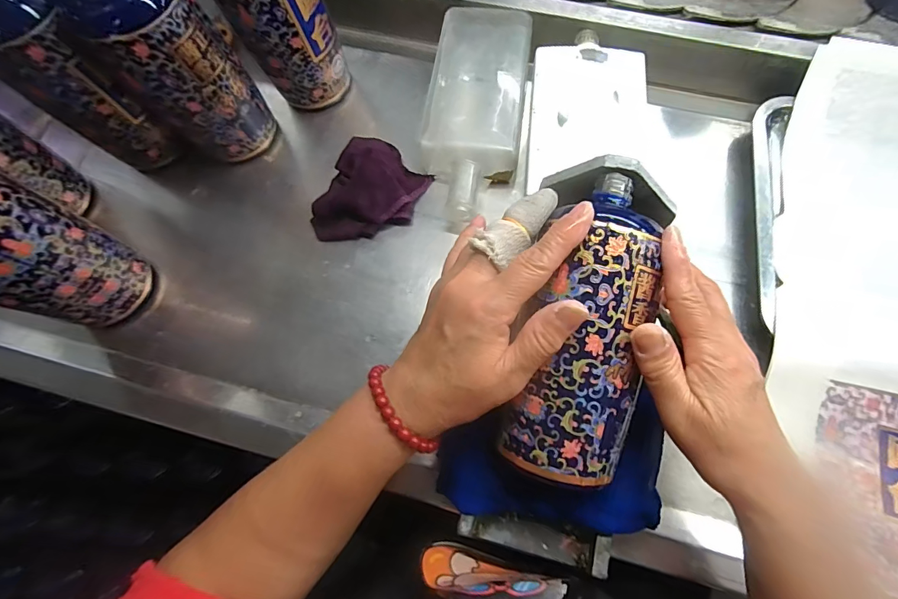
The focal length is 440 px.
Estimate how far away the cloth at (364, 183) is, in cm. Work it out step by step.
Edges: (381, 139), (323, 242)
Real size ≈ 10.7 cm
Apparent size = √((381 − 323)² + (242 − 139)²) = 118 px
Distance = focal length × real size / apparent size = 440 × 10.7 / 118 = 39.9 cm
